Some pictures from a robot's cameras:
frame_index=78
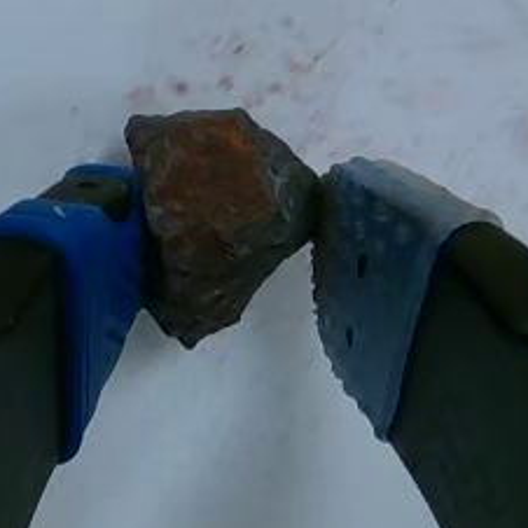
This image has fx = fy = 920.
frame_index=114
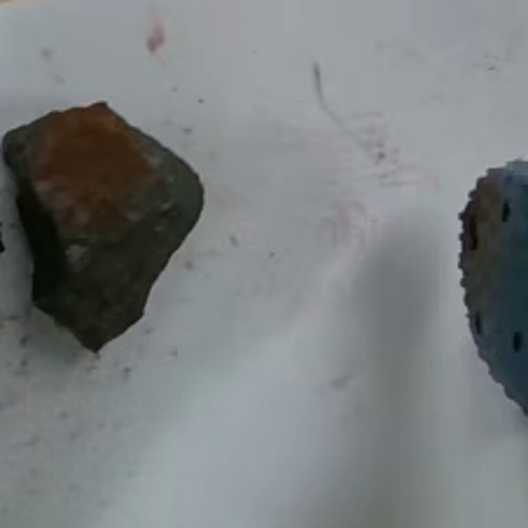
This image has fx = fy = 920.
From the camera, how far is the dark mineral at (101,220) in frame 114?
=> 0.106 m
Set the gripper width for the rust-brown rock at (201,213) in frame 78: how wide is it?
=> 0.025 m
